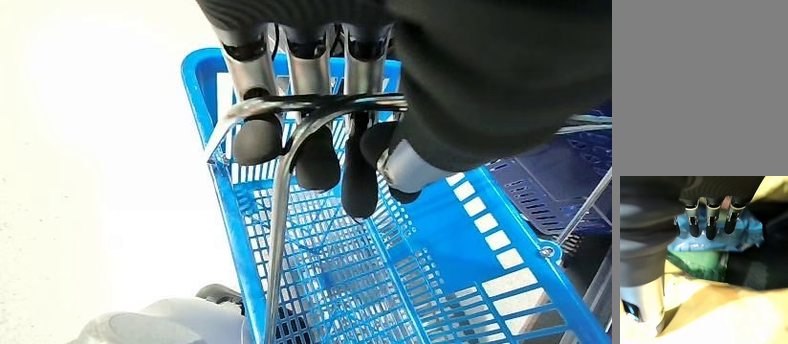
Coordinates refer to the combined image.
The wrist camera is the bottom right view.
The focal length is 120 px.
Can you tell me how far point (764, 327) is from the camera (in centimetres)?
9.6

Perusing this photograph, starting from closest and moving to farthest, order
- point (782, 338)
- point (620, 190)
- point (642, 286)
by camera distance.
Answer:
1. point (620, 190)
2. point (642, 286)
3. point (782, 338)

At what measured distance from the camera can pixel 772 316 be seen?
10.3 centimetres

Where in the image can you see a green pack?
[699, 261]

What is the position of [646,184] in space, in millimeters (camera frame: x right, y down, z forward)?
(-19, -24, 38)

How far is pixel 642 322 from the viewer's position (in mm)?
68

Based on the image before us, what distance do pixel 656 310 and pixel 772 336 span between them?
86 millimetres

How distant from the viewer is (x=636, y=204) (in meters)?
0.04

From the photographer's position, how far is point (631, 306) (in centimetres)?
6.1

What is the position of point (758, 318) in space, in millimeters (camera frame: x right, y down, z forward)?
(43, 47, 100)

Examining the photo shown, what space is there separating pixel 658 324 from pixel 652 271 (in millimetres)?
42

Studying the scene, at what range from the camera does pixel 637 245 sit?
0.05 m

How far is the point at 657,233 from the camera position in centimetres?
5.1

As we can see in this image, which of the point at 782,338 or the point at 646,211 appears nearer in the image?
the point at 646,211

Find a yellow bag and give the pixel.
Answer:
(729,314)

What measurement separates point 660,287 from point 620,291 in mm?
19

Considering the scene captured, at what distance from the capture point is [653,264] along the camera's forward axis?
5.6 centimetres

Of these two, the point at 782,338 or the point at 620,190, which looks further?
the point at 782,338

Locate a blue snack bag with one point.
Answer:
(745, 236)

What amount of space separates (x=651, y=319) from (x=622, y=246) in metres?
0.05
